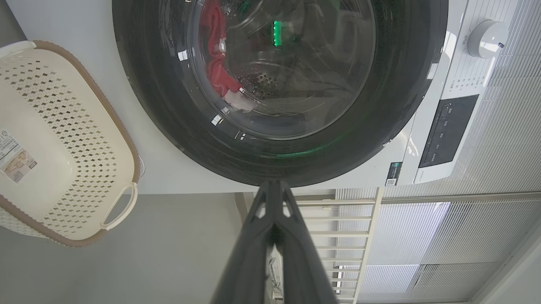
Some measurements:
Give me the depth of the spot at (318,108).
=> 41.5 cm
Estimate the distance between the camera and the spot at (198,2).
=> 34.5 cm
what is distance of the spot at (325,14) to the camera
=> 34.5 cm
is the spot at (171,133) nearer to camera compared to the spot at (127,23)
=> no
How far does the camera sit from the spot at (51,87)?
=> 37.3 cm
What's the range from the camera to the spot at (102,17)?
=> 34.5 cm
